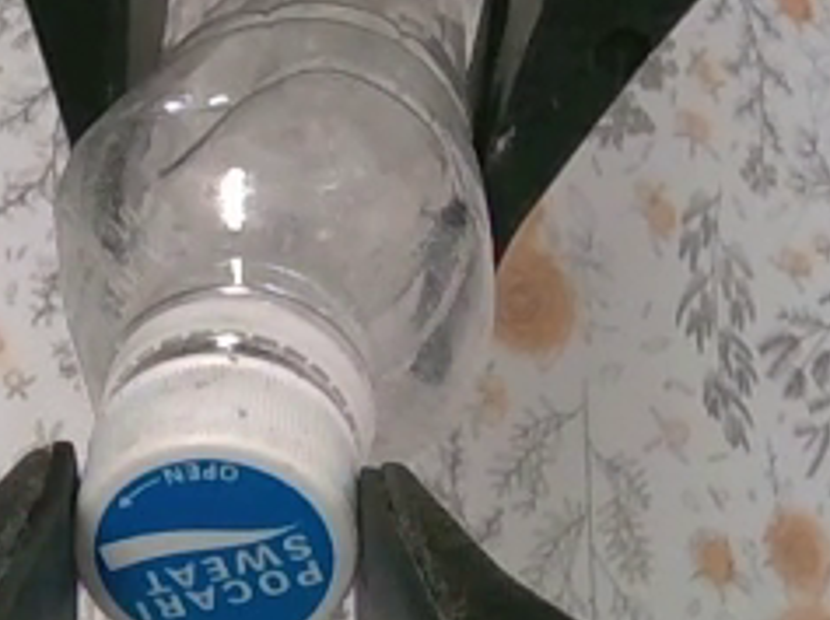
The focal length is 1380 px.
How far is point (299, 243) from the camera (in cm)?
16.7
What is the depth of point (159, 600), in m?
0.14
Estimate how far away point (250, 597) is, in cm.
13.9
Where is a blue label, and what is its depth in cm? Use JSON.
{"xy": [215, 555], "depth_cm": 13.7}
